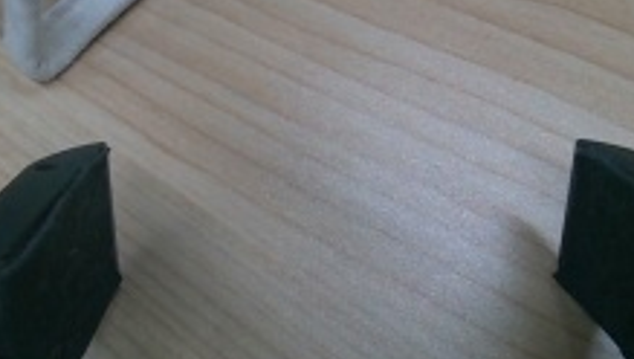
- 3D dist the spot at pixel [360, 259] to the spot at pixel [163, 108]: 5 cm
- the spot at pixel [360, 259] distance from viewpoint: 11 cm
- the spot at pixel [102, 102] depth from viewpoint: 12 cm
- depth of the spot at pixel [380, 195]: 12 cm
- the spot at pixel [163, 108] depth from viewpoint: 12 cm
